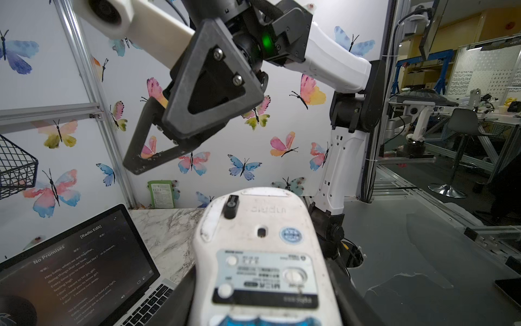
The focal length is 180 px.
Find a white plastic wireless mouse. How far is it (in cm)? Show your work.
Position in the image: (261, 254)
Endpoints: (194, 256), (323, 256)
Size in pixels = 323 - 194 = 129 px
Real size: about 5.2 cm
Depth = focal length * real size / size in pixels = 180 * 5.2 / 129 = 7.3 cm
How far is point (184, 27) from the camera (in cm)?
14.0
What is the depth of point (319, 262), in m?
0.072
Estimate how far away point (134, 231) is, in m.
0.442
